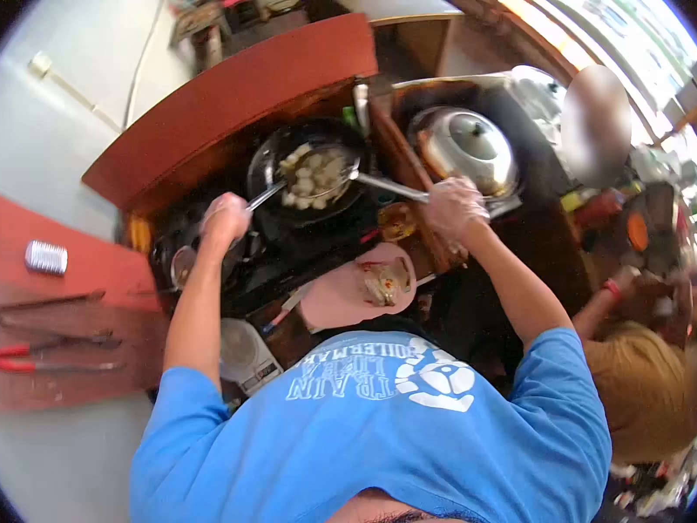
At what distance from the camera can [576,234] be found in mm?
639

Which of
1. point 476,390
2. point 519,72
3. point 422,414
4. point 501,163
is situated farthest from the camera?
point 519,72

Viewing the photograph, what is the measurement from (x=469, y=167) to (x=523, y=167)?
202mm

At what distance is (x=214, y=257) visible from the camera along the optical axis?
415 millimetres

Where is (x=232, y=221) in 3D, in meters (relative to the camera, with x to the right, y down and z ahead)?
(-0.208, -0.073, 0.448)

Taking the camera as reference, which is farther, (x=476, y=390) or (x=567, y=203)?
(x=567, y=203)

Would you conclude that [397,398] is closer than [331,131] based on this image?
Yes

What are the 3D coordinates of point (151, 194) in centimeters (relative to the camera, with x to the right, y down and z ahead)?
(-59.2, -20.6, 62.9)

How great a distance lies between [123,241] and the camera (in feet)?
2.093

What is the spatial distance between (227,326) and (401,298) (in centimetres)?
51.0

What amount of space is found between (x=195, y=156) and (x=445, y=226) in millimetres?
675

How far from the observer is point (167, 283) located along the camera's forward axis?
2.143 ft

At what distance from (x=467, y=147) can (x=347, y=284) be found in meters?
0.499

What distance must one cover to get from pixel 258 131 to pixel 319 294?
19.45 inches

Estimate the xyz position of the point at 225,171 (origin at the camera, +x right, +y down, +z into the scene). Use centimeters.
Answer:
(-34.6, -25.7, 67.4)

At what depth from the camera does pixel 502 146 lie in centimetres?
59.0

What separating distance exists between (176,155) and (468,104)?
83.0 cm

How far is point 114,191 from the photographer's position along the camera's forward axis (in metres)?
0.563

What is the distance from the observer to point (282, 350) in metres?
0.755

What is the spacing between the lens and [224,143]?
0.640 meters

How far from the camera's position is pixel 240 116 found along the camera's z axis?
24.06 inches

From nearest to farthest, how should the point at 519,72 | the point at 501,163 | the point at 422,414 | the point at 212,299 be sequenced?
the point at 422,414, the point at 212,299, the point at 501,163, the point at 519,72
